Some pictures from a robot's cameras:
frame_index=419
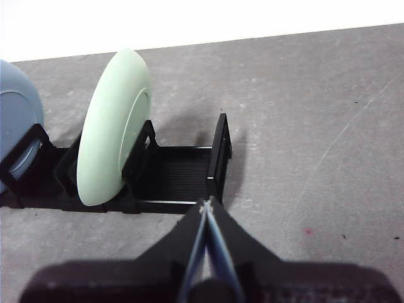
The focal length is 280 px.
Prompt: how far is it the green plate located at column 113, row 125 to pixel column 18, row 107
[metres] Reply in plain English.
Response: Straight-line distance, the green plate located at column 113, row 125 to pixel column 18, row 107: 0.229 meters.

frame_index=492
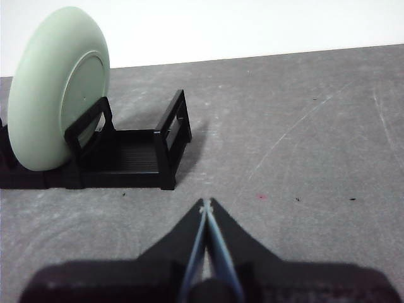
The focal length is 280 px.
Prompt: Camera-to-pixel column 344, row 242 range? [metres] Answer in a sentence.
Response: Pixel column 344, row 242 sits 0.248 meters from the camera.

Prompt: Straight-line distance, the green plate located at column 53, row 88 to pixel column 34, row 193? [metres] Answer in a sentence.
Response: The segment joining the green plate located at column 53, row 88 and pixel column 34, row 193 has a length of 0.155 meters.

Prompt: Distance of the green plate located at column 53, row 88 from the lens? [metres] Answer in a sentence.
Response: The estimated depth of the green plate located at column 53, row 88 from the camera is 0.278 meters.

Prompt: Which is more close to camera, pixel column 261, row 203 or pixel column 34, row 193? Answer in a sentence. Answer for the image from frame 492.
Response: In the depth comparison of pixel column 261, row 203 and pixel column 34, row 193, the closer one is pixel column 261, row 203.

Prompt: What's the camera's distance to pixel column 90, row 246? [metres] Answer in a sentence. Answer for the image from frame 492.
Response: The camera sees pixel column 90, row 246 at a depth of 0.277 meters.

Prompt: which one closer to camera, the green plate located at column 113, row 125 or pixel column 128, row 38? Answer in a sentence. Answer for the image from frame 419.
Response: In the comparison between the green plate located at column 113, row 125 and pixel column 128, row 38, the closer to the camera is the green plate located at column 113, row 125.

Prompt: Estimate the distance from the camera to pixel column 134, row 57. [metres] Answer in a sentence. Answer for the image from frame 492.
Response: The distance from the camera to pixel column 134, row 57 comes out to 0.789 meters.

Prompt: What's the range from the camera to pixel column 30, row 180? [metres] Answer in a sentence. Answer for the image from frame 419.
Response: Relative to the camera, pixel column 30, row 180 sits at a depth of 0.450 meters.

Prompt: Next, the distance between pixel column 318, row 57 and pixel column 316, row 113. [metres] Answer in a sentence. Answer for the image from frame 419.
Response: The vector from pixel column 318, row 57 to pixel column 316, row 113 has a length of 0.190 meters.

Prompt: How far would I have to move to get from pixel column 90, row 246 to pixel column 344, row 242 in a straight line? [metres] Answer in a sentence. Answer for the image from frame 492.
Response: Pixel column 90, row 246 and pixel column 344, row 242 are 0.234 meters apart.

